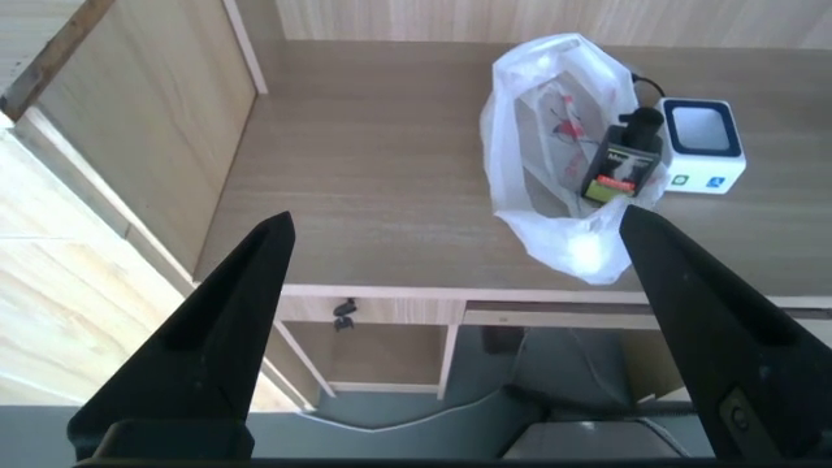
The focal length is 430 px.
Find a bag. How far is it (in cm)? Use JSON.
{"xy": [564, 91], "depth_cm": 61.3}
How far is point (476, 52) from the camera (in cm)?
70.0
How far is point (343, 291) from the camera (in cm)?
47.4
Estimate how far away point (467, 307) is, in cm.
55.7
